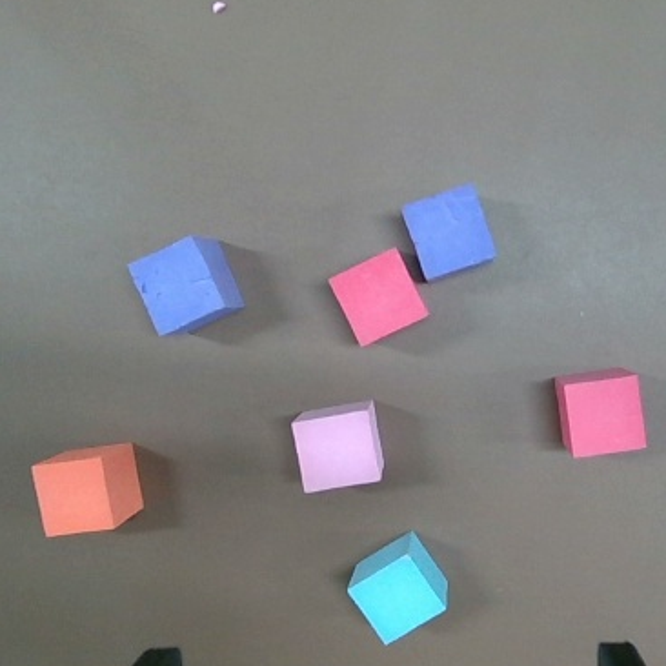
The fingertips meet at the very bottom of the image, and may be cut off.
teleop check: sideways distance from claw to the pink block at (603, 417)? Tell me briefly.
Looks like 14.5cm right.

if the hand moves 80cm straight ahead, does it still fall short of the light-blue cube at (395, 590)
Answer yes or no.
No

Going 60cm along the direction the fingers point: short of the pink block at (603, 417) still? Answer yes or no.
No

